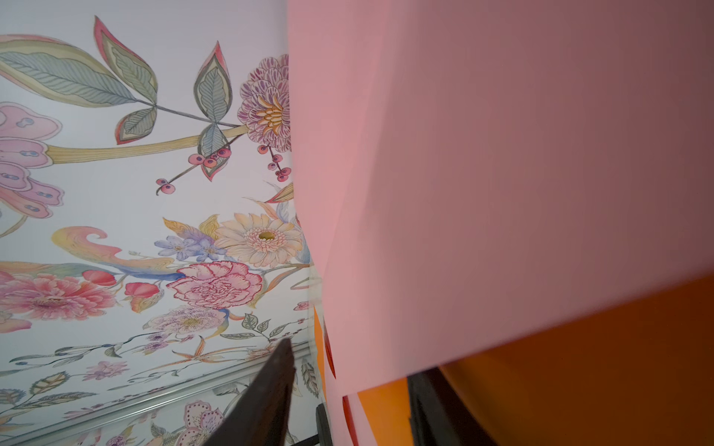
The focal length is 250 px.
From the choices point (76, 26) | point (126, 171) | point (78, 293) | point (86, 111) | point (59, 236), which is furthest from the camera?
point (78, 293)

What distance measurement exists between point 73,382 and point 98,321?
253 mm

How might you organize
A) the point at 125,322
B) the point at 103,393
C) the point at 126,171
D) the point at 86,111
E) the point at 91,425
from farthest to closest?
the point at 91,425 → the point at 103,393 → the point at 125,322 → the point at 126,171 → the point at 86,111

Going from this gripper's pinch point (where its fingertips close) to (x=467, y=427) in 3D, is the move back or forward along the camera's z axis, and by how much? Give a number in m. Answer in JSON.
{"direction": "back", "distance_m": 0.037}

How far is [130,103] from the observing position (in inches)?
7.81

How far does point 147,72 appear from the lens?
0.19m

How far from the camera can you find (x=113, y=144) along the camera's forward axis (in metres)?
0.21

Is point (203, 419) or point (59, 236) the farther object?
point (203, 419)

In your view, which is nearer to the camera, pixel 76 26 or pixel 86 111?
pixel 76 26

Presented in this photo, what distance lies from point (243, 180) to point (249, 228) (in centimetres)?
7.9

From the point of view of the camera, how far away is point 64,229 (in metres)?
0.26

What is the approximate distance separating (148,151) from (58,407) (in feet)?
2.37

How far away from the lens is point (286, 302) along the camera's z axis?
21.04 inches

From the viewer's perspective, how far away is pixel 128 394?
621 mm

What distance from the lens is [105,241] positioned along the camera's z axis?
0.920 feet

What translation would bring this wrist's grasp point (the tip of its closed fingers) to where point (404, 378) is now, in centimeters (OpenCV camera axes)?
(2.7, 2.7, 3.1)

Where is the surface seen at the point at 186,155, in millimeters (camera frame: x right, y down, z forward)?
(-157, -53, 241)

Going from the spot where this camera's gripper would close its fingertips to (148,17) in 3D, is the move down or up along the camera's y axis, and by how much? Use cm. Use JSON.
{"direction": "up", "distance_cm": 17.4}

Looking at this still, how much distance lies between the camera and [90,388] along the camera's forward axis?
53.8cm

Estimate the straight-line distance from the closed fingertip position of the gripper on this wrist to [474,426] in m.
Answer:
0.05

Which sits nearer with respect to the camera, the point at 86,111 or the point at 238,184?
the point at 86,111

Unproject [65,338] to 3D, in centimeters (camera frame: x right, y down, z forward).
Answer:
(-43.9, 18.1, 38.6)

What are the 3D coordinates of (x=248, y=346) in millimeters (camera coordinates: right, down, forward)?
(-261, 322, 650)

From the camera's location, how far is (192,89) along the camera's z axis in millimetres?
205

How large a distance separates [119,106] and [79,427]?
85.0cm

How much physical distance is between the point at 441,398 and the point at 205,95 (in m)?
0.25

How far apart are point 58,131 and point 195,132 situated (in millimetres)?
95
